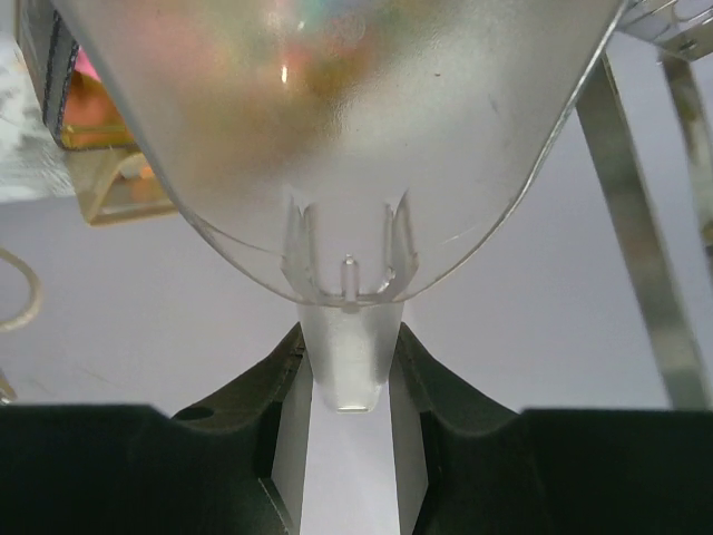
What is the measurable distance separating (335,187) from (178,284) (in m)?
0.514

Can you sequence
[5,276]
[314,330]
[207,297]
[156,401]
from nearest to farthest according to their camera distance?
[314,330]
[5,276]
[156,401]
[207,297]

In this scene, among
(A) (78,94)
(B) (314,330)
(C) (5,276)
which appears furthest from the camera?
(C) (5,276)

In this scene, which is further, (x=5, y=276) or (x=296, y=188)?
(x=5, y=276)

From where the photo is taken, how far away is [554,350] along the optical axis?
25.95 inches

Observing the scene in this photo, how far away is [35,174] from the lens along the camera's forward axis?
15.06 inches

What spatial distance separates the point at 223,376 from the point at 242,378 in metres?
0.524

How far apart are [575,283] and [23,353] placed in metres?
0.685

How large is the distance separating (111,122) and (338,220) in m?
0.208

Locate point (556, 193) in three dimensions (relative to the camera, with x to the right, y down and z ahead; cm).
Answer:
(28.7, -11.4, 62.6)

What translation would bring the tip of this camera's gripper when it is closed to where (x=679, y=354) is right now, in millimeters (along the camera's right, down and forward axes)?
(181, 27, 92)

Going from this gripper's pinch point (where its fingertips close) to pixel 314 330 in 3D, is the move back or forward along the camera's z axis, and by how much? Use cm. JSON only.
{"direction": "back", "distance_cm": 2.8}

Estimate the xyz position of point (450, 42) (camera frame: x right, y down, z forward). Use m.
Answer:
(0.018, -0.044, 0.083)

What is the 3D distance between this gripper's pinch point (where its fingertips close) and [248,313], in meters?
0.497

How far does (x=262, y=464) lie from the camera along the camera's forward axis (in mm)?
63

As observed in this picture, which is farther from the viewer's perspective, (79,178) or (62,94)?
(79,178)

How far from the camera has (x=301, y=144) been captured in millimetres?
94

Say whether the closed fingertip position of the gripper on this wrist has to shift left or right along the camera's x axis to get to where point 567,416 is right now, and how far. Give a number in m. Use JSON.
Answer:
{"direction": "right", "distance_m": 0.018}

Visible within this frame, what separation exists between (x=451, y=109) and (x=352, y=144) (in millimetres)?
22

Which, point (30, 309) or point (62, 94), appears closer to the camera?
point (62, 94)

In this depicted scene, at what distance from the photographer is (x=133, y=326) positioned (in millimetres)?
518

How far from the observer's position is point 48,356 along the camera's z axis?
45.9cm

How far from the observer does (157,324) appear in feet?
1.758

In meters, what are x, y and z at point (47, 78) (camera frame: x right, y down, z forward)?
(-0.132, -0.083, 0.184)

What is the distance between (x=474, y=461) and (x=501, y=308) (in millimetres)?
700

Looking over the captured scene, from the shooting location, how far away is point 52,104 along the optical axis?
19.2 centimetres

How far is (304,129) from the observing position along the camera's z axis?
0.303 ft
